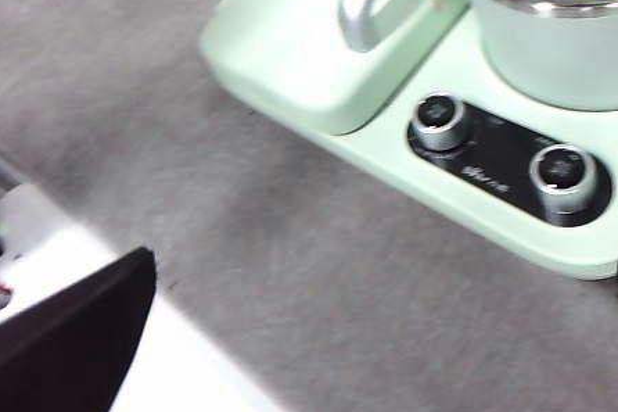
Q1. What lateral offset separates the steamer at (595, 54) from the gripper's fingertips? Report lengths in centimeters.
A1. Right 11.2 centimeters

Q2. If the end effector travels 10 centimeters straight along where it's pointed, does it stop short of the steamer at (595, 54)? Write 1 for yes and 0 for no.
A2. 1

